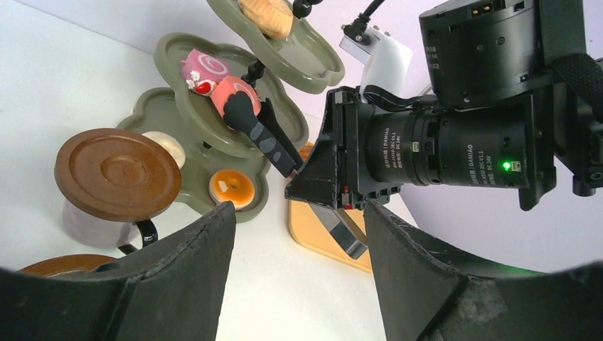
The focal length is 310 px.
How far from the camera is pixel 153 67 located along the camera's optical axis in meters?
0.589

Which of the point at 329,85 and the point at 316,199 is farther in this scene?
the point at 329,85

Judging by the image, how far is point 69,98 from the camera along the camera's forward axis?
429 mm

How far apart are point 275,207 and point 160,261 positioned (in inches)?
18.42

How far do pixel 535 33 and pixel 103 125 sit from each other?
49.3 cm

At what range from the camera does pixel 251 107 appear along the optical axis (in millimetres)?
349

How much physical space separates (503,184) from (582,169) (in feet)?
0.123

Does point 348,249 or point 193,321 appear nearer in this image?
point 193,321

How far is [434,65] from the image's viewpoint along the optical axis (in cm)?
17.5

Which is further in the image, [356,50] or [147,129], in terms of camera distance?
[147,129]

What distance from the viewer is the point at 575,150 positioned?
170 millimetres

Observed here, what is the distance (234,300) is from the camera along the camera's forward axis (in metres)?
0.386

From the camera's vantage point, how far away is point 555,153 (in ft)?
0.605

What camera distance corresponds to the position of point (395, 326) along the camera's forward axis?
0.102 metres

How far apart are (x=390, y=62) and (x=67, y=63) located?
19.41 inches

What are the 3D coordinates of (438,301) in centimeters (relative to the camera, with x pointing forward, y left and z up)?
(7.0, -3.1, -3.0)

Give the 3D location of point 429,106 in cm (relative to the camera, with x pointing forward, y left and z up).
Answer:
(21.3, -8.9, 4.6)
